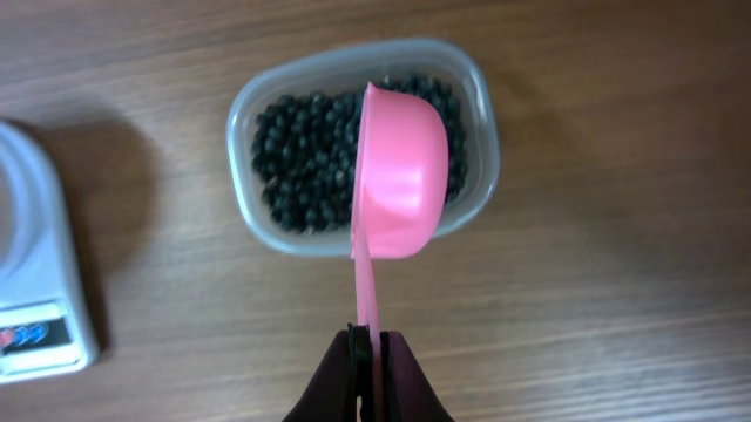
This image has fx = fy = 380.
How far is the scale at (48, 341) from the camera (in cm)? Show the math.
Real size ≈ 17.3 cm
Edge pixels: (49, 162), (49, 375)
Apparent size = 375 - 162 = 213 px
Distance from the camera = focal length × real size / apparent size = 380 × 17.3 / 213 = 30.9 cm
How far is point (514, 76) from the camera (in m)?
0.291
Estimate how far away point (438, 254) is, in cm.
30.0
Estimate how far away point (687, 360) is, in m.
0.290
